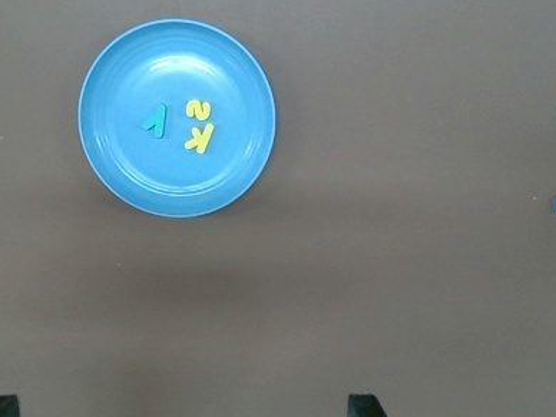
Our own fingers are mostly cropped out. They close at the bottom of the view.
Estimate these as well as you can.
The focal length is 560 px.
Operator question: how far should I jog the arm left/right and up/down to center on the blue plate @ (x=176, y=101) in centimeters? Roughly is fine.

The move is 4 cm left and 12 cm up.

In gripper-forward terms, how far away is the blue plate @ (x=176, y=101) from the tips in centimeters? Roughly is fine.

Roughly 42 cm.

